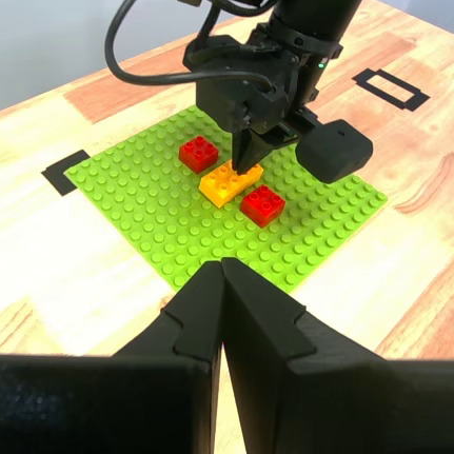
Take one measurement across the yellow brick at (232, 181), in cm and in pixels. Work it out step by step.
Physical size ≈ 3.6 cm
Opposite edges: (221, 165), (240, 192)
Apparent size = sqrt((240 - 221)^2 + (192 - 165)^2) = 33 px
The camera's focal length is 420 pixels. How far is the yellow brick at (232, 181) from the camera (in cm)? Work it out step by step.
Depth = focal length * physical size / apparent size = 420 * 3.6 / 33 = 45.8 cm
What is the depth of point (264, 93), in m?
0.286
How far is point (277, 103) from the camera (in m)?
0.289
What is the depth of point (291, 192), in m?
0.447
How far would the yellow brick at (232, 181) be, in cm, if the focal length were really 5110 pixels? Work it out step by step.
Depth = focal length * physical size / apparent size = 5110 * 3.6 / 33 = 557.5 cm
